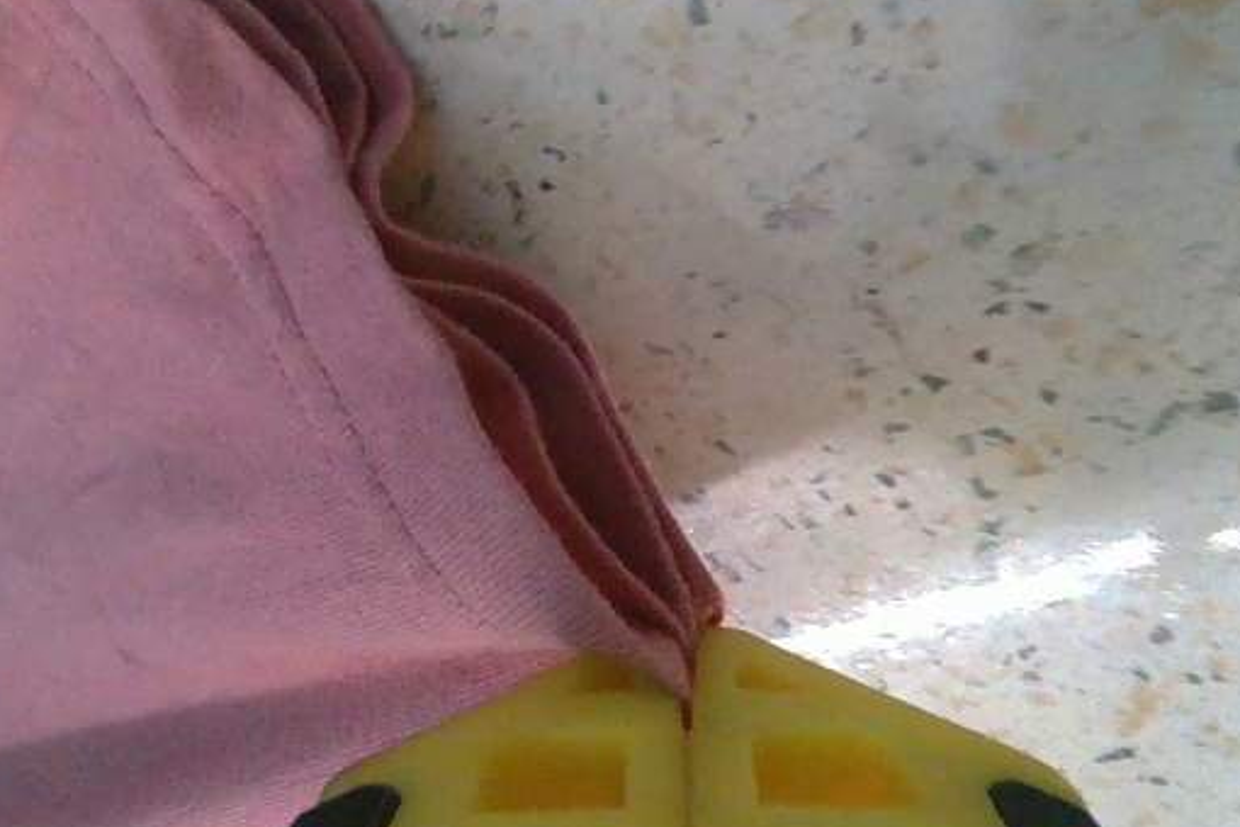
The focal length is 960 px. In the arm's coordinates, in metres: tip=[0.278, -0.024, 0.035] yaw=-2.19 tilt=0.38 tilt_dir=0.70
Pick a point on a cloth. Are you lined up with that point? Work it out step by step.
Cloth: pixel (271, 477)
Spot straight below the gripper: (770, 537)
Error right in the picture ≈ -0.050 m
Error up in the picture ≈ 0.013 m
Picture right, in the arm's axes = (cos(yaw), sin(yaw)) = (cos(-2.19), sin(-2.19)) = (-0.580, -0.814)
Picture up, in the arm's axes = (-sin(yaw), cos(yaw)) = (0.814, -0.580)
Move = error right × picture right + error up × picture up = -0.050 × (-0.580, -0.814) + 0.013 × (0.814, -0.580) = (0.040, 0.033) m
New position = tip + move = (0.278, -0.024) + (0.040, 0.033) = (0.318, 0.009) m
Distance to move = √(0.040² + 0.033²) = 0.052 m
Lined up (within 0.02 m)? 0.052 ≥ 0.02, so no
